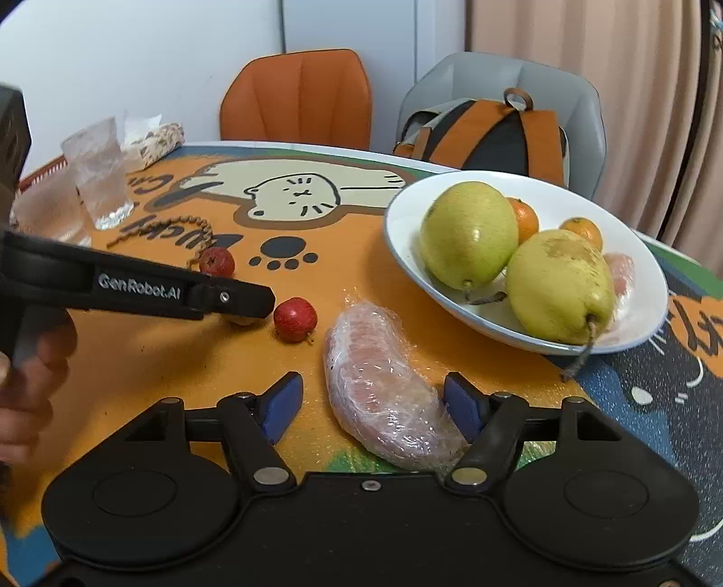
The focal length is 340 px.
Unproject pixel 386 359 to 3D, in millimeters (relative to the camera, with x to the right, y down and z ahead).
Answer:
(7, 26, 142)

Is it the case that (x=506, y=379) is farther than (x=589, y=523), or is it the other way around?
(x=506, y=379)

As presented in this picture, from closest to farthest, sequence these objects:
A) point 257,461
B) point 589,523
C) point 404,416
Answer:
point 589,523 < point 257,461 < point 404,416

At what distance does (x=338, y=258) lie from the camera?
0.818ft

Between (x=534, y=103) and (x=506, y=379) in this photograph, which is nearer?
(x=506, y=379)

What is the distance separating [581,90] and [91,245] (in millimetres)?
871

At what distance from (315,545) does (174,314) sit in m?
0.100

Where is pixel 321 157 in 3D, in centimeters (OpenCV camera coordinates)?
(-6.6, -18.8, 42.2)

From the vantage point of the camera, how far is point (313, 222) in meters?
0.290

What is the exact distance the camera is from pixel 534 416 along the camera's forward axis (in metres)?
0.084

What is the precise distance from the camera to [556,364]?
0.567ft

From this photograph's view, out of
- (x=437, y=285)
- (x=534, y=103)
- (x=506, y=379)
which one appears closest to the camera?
(x=506, y=379)

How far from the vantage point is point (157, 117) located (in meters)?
0.527

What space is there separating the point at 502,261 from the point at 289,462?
0.492 feet

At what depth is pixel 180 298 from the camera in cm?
11.1

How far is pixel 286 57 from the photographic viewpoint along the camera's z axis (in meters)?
0.863

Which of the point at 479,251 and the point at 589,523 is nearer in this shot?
the point at 589,523

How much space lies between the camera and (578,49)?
819 millimetres

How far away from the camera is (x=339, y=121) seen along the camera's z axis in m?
0.894

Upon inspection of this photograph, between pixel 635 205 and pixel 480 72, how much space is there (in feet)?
3.174

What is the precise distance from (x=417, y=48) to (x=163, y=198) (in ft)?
2.724

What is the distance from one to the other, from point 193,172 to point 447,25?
3.088 ft

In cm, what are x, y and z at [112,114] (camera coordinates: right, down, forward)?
(-64.6, -45.9, 55.8)
